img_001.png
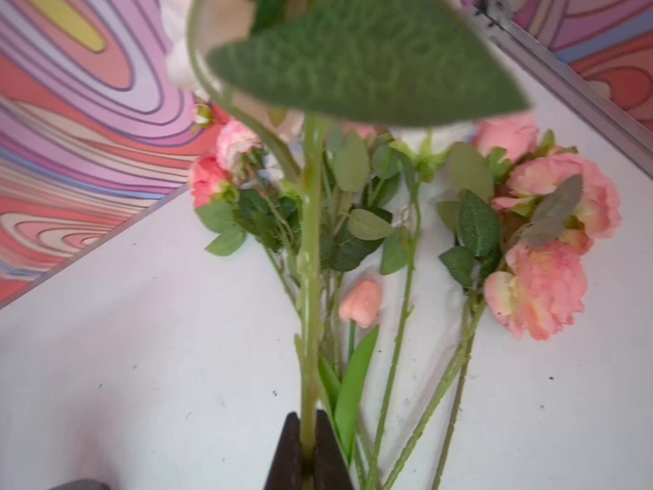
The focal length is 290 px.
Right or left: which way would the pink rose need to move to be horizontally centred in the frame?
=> Left
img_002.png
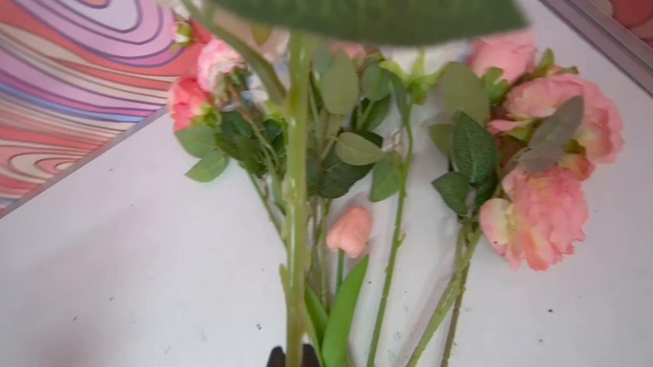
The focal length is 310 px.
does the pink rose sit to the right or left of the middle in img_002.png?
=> Right
